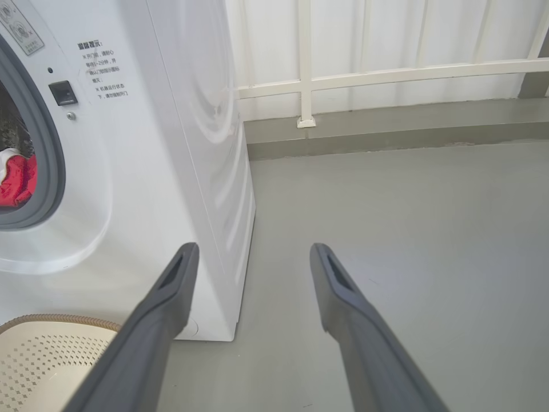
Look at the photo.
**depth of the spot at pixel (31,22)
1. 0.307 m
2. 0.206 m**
2

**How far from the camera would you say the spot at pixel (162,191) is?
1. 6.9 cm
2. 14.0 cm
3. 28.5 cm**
3

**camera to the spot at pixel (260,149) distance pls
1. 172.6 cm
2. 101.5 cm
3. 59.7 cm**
2

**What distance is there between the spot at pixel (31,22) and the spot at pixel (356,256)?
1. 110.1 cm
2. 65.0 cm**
2

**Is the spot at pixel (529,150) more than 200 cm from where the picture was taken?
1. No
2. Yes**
1

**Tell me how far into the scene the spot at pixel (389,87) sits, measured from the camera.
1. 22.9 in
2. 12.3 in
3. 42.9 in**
3

